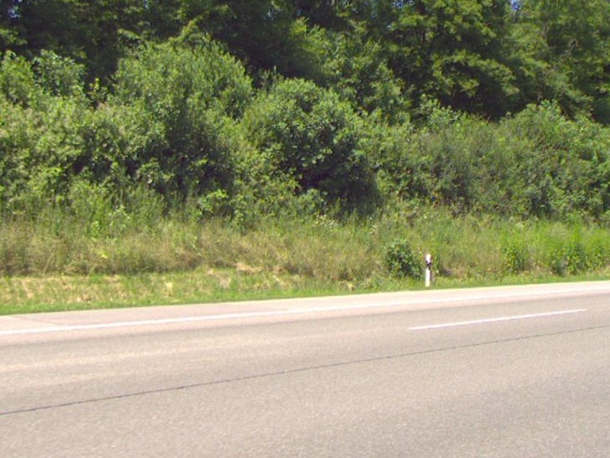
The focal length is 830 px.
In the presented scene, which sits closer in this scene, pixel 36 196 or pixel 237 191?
pixel 36 196

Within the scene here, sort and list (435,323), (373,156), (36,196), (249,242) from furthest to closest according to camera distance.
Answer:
(373,156), (249,242), (36,196), (435,323)

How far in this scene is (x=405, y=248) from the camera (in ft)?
98.8

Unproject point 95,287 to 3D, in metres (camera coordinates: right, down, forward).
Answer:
(-5.34, 1.43, 20.70)

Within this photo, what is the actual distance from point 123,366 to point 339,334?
4503 mm

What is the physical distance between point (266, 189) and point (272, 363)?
19.2m

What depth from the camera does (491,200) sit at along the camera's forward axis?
38.7 m

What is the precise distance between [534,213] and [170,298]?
25331 millimetres

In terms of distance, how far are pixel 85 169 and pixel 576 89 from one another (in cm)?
6357

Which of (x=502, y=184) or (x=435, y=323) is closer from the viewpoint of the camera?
(x=435, y=323)

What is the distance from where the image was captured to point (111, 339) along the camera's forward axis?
40.0 feet

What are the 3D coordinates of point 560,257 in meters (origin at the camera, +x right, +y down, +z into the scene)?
(10.83, 1.18, 37.25)

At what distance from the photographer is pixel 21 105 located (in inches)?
998

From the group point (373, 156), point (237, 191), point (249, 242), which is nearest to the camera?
point (249, 242)

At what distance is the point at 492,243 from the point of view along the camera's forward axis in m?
36.0

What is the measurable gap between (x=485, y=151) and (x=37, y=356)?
33097 mm

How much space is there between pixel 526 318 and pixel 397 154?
65.5 feet

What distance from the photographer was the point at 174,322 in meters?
14.7

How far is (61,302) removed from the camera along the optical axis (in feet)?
60.6

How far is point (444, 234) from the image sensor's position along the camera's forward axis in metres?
34.0

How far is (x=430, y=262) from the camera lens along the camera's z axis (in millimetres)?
31454

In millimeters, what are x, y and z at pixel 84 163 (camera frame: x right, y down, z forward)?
(-6502, -1836, 23949)

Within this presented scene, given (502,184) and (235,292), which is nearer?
(235,292)
